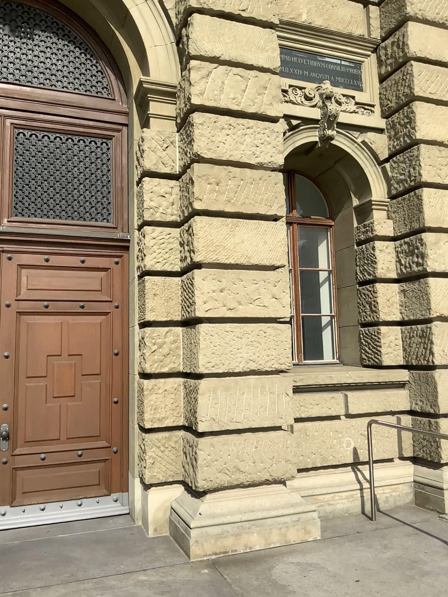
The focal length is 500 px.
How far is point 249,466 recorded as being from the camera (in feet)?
14.8

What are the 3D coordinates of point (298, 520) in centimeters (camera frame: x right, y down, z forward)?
(68, 204, 444)

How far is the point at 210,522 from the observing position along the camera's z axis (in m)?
4.12

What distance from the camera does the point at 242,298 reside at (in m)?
4.66

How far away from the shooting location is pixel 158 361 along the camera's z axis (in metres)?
4.86

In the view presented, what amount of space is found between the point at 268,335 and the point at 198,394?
0.85m

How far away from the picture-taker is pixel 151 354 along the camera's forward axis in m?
4.87

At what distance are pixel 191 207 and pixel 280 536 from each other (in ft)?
10.0

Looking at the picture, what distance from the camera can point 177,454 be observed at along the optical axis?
4.70 meters

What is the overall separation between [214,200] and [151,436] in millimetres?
2315

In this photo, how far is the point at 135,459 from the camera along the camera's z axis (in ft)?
15.6

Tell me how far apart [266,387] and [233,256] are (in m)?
1.26

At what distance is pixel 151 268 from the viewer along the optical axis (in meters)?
4.91

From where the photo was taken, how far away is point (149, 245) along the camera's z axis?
4961 mm

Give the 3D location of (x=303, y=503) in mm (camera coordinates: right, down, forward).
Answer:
(732, 1932, 4535)

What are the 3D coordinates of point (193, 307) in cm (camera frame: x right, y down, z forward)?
(-27, 15, 455)
